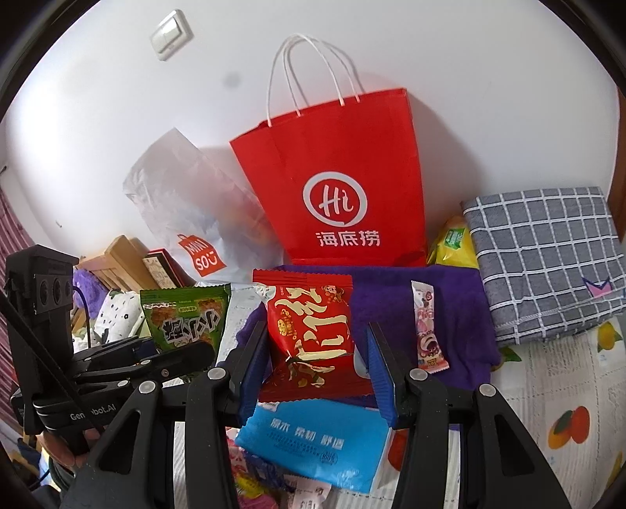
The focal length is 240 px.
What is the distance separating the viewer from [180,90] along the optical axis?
0.304 m

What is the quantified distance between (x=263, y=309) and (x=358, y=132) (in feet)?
0.943

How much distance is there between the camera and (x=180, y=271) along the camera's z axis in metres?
0.790

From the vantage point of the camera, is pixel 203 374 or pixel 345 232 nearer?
pixel 203 374

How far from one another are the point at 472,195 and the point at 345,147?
246 millimetres

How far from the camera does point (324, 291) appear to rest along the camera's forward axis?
120 mm

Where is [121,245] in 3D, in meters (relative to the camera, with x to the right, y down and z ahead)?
(-0.734, -0.079, 0.675)

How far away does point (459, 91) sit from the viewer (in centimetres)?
22.5

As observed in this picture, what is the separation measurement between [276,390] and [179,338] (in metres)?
0.091

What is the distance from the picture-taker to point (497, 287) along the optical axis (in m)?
0.248

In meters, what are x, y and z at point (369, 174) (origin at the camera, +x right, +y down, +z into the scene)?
(0.060, -0.107, 0.261)

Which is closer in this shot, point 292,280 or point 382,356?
point 382,356

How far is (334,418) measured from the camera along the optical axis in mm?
198

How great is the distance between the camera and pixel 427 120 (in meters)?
0.276

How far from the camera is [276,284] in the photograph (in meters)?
0.120

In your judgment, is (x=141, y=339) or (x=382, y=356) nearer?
(x=382, y=356)

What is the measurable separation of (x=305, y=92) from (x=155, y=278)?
86.1cm

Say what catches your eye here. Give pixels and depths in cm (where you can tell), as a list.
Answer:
- yellow packet (454, 243): 32.2 cm
- red snack packet (313, 325): 10.6 cm
- grey checked cloth (548, 259)
- green packet (184, 313): 14.7 cm
- blue pack (313, 443): 18.3 cm
- purple cloth (462, 305): 27.6 cm
